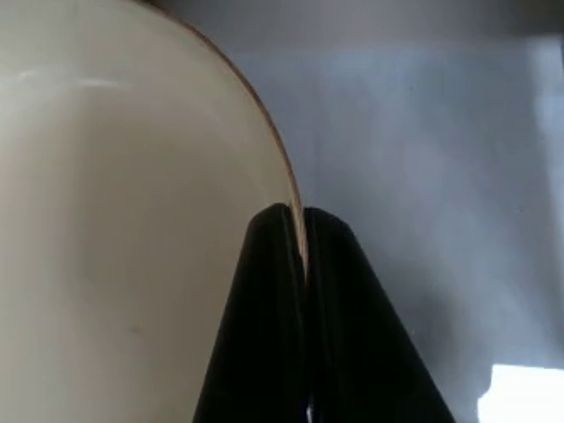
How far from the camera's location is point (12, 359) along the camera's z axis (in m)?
0.151

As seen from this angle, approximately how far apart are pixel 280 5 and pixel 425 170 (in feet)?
0.846

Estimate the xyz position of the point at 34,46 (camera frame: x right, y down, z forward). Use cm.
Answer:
(-6.8, -4.5, 15.0)

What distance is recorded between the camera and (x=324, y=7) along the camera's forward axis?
1.860ft

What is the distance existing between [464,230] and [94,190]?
582mm

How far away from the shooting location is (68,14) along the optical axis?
142 millimetres

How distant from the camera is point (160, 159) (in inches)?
5.98

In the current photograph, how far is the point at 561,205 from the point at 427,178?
151 millimetres

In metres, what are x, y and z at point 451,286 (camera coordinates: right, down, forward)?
(0.204, 0.092, 0.679)

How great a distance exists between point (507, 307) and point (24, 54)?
0.635 metres

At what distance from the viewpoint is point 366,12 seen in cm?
55.9

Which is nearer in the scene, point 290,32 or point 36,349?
point 36,349

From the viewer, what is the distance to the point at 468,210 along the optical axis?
0.670 meters

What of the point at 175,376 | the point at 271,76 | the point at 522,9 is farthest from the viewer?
the point at 271,76

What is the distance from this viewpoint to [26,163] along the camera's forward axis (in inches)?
6.27

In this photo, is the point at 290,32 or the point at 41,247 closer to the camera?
the point at 41,247

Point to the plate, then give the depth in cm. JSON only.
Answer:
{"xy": [22, 259], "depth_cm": 15.7}

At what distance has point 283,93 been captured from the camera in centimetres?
71.4
